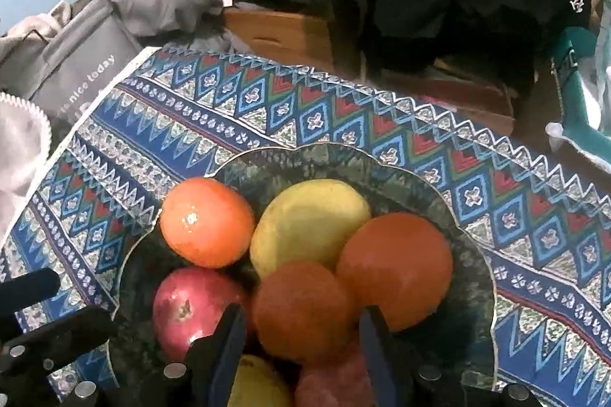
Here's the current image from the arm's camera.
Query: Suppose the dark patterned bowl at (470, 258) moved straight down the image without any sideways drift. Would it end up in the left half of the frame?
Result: no
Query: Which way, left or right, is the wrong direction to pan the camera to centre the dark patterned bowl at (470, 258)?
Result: left
